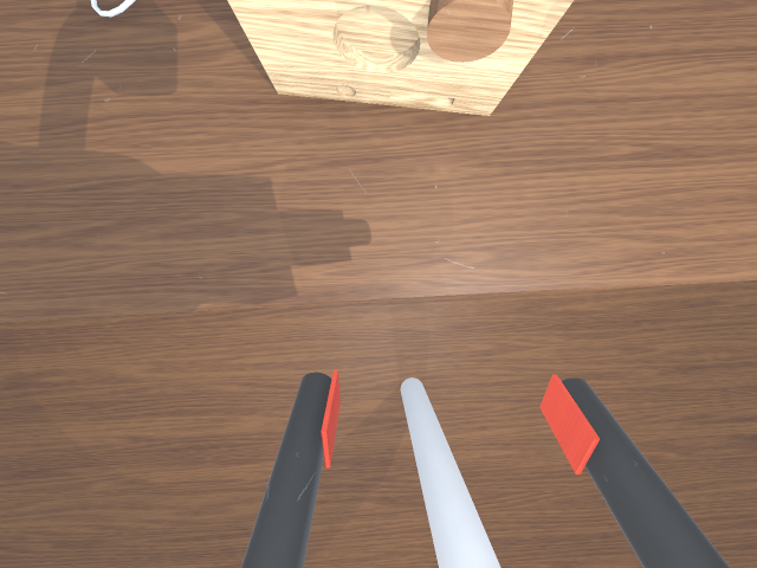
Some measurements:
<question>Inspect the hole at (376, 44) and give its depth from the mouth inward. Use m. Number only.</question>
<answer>0.01</answer>
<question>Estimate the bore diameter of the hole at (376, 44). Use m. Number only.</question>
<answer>0.05</answer>
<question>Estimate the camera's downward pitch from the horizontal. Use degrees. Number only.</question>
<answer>88</answer>
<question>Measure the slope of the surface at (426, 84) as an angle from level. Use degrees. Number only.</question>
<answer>90</answer>
